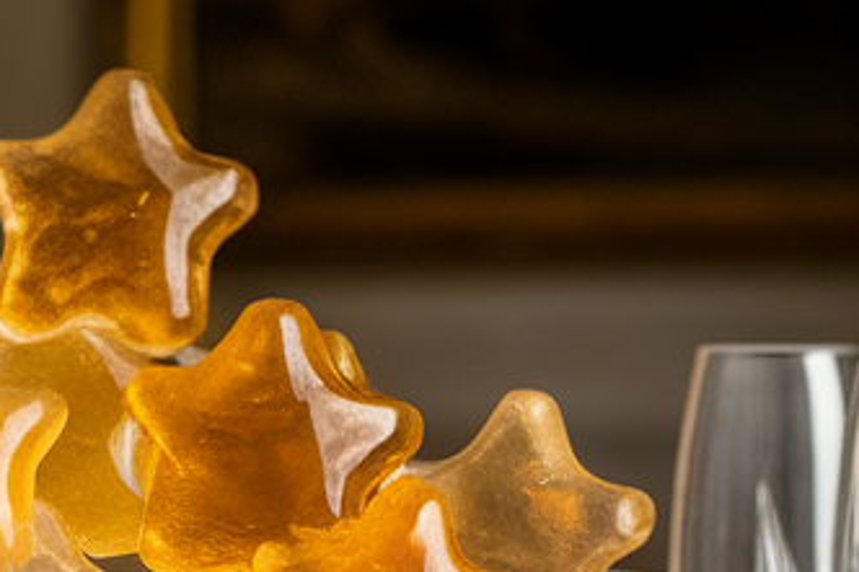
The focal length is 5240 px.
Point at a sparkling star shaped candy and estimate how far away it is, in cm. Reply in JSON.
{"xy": [109, 221], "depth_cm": 95.7}
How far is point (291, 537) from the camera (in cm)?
90.3
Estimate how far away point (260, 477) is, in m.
0.906
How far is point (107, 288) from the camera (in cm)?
95.8
